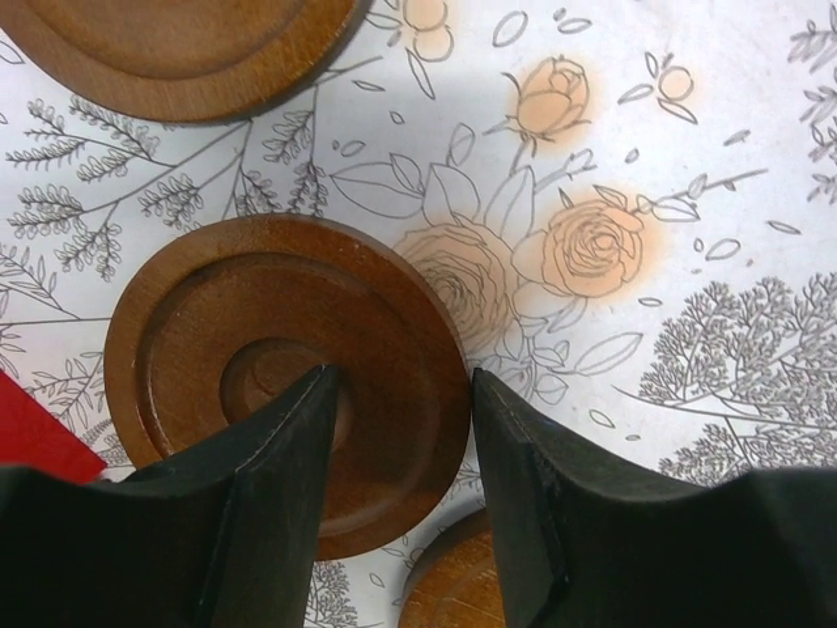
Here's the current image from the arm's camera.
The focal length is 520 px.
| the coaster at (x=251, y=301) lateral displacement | 4 cm to the left |
